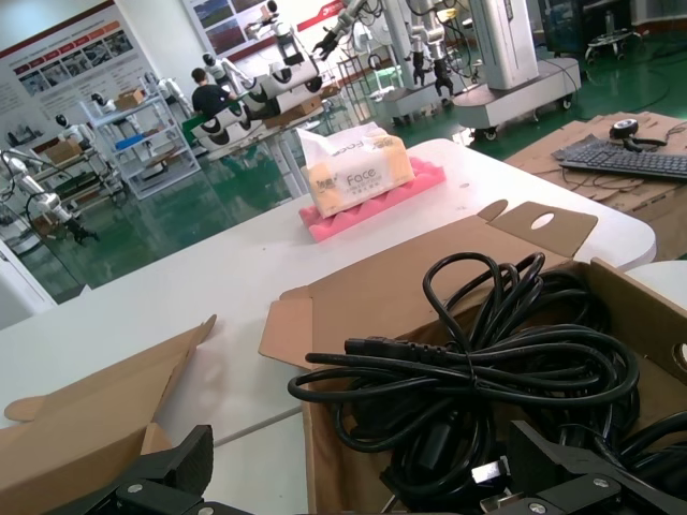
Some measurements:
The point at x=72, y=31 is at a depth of 17.3 ft.
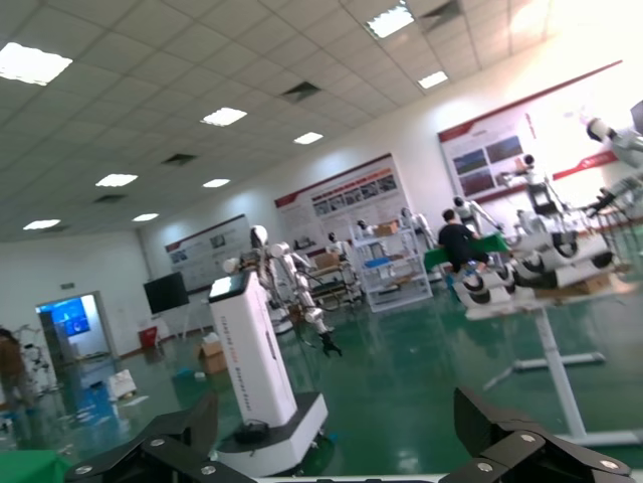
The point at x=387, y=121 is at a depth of 21.5 ft.
